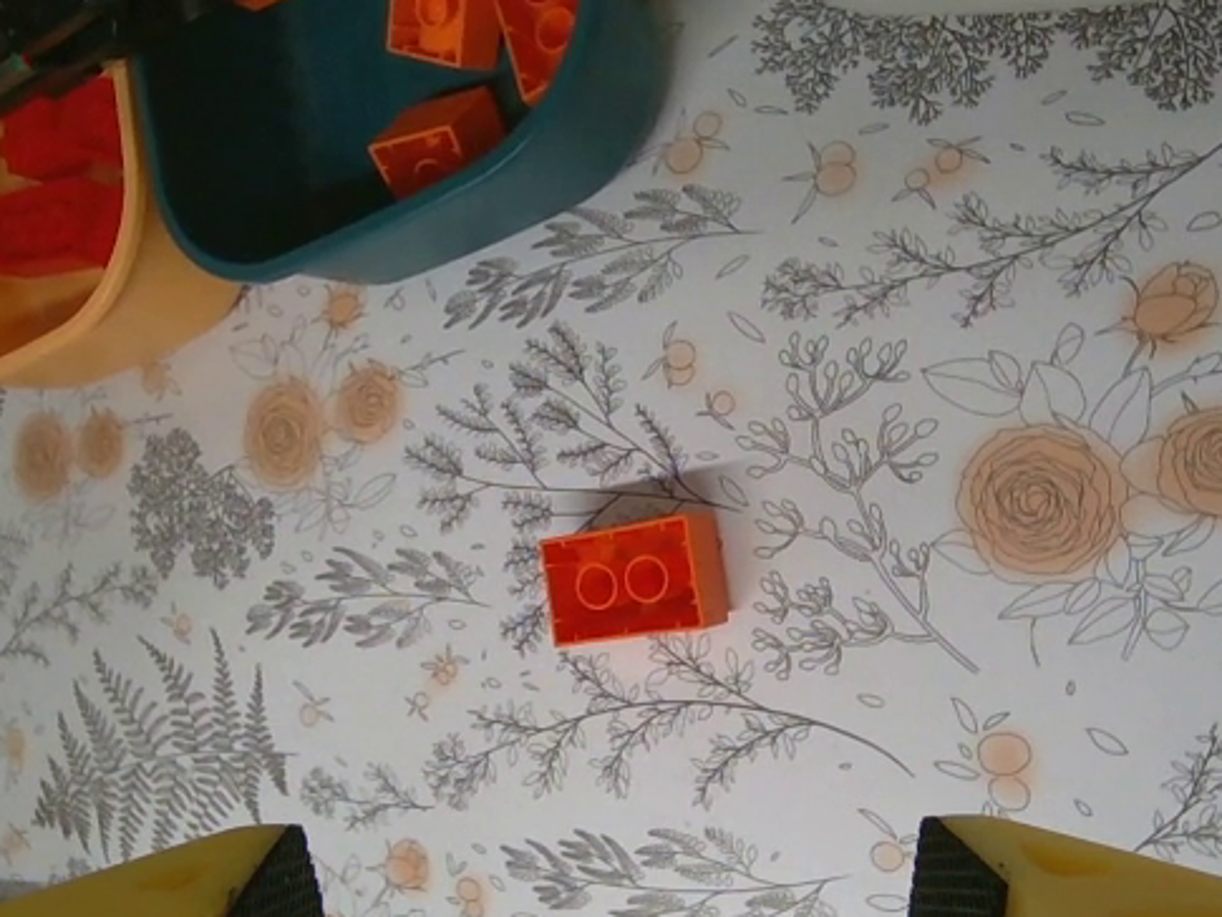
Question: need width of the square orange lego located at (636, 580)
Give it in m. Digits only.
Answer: 0.032

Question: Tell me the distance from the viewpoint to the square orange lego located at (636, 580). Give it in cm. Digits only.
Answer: 27.6

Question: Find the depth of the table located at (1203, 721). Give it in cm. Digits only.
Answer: 23.1

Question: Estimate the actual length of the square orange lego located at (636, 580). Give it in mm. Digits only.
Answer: 52

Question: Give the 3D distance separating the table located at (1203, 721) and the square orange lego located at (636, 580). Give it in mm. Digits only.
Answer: 144

